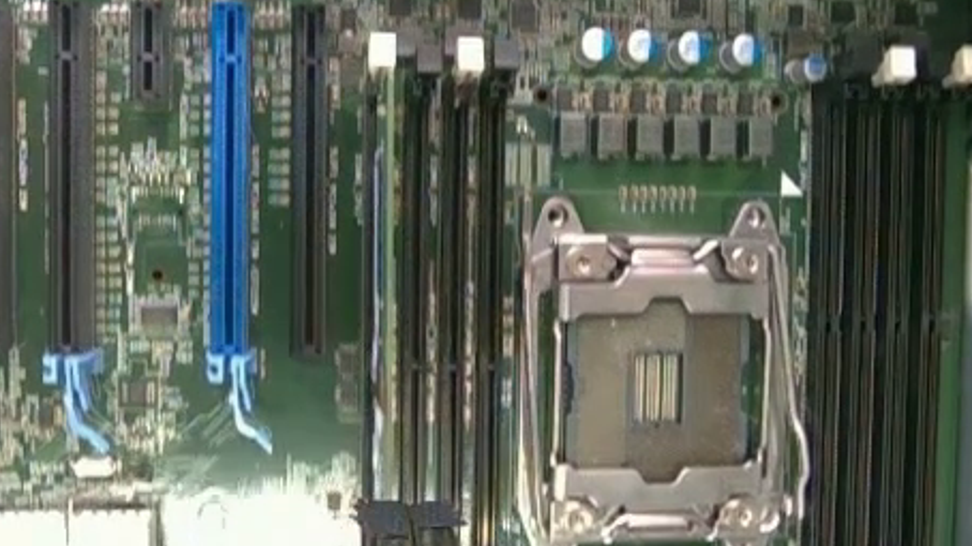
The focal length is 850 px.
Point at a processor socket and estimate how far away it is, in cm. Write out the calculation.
Pixel: (658, 410)
Edge pixels: (661, 236), (661, 540)
Apparent size = 540 - 236 = 304 px
Actual size: about 8.3 cm
Depth = focal length * actual size / apparent size = 850 * 8.3 / 304 = 23.2 cm
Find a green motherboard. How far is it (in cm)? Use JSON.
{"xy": [90, 467], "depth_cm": 22.1}
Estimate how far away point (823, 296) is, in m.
0.23
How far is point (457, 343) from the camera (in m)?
0.23
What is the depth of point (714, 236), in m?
0.23
